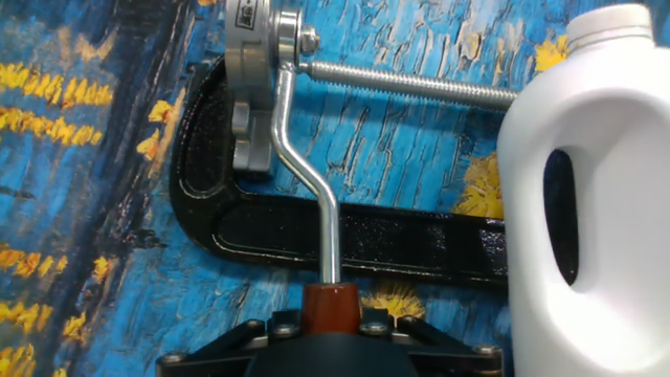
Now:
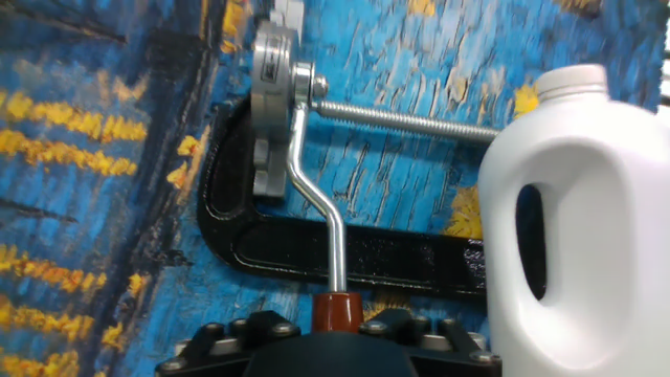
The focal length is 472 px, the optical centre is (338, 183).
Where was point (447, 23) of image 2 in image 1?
out of view
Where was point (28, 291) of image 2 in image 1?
out of view
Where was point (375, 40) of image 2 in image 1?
out of view
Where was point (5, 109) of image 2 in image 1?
out of view
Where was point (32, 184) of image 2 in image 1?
out of view
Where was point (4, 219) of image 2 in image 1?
out of view
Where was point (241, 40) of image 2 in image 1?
out of view
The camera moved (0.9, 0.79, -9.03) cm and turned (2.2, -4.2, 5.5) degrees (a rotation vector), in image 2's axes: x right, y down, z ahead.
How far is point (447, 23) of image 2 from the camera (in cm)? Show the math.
In image 1: out of view, so can't triangulate
Estimated depth ≈ 43.2 cm
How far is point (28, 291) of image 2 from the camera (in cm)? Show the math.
In image 1: out of view, so can't triangulate
Estimated depth ≈ 40.4 cm
